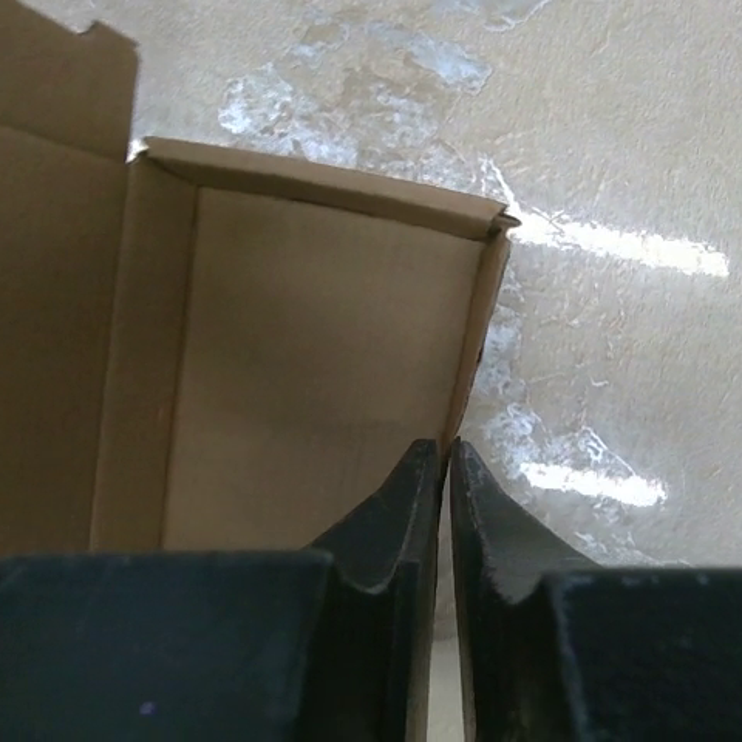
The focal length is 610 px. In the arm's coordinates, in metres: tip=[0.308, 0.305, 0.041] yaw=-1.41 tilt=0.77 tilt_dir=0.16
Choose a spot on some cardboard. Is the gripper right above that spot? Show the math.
Cardboard: pixel (204, 340)
Where the gripper would land: (443, 434)
Error right in the image ≈ -0.061 m
Error up in the image ≈ 0.027 m
Image right, in the arm's axes = (cos(yaw), sin(yaw)) = (cos(-1.41), sin(-1.41)) = (0.160, -0.987)
Image up, in the arm's axes = (-sin(yaw), cos(yaw)) = (0.987, 0.160)
Move = error right · image right + error up · image up = -0.061 · (0.160, -0.987) + 0.027 · (0.987, 0.160) = (0.017, 0.065) m
Target = tip + move = (0.308, 0.305) + (0.017, 0.065) = (0.325, 0.370) m
Distance to move = √(0.017² + 0.065²) = 0.067 m
Lined up (within 0.02 m)? 0.067 ≥ 0.02, so no
